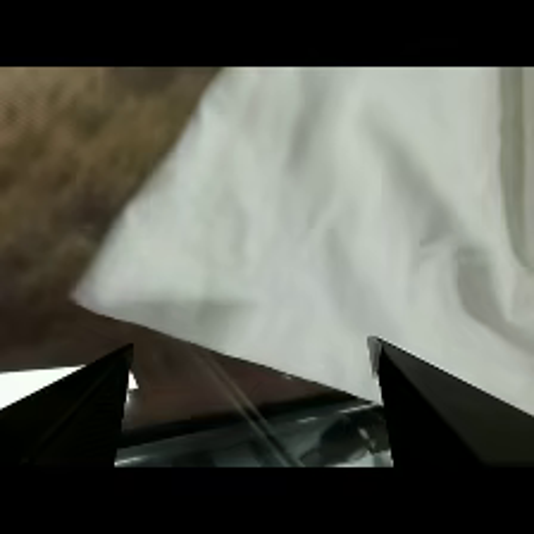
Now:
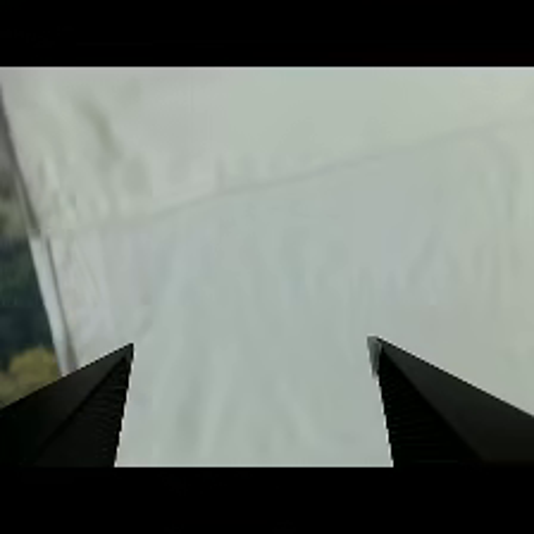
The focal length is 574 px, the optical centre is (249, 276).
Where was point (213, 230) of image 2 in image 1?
out of view
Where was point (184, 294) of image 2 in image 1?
out of view
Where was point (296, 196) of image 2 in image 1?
out of view
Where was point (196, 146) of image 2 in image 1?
out of view
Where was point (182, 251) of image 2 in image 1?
out of view
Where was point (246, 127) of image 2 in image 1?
out of view
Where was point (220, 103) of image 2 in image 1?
out of view
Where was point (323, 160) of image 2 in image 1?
out of view
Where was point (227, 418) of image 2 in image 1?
out of view
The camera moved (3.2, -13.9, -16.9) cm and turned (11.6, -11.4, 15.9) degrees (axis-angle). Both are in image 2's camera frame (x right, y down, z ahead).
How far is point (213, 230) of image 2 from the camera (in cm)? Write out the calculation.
Match in image 1: out of view, so can't triangulate
Depth ≈ 29.1 cm
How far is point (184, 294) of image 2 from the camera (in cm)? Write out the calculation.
Match in image 1: out of view, so can't triangulate
Depth ≈ 29.2 cm
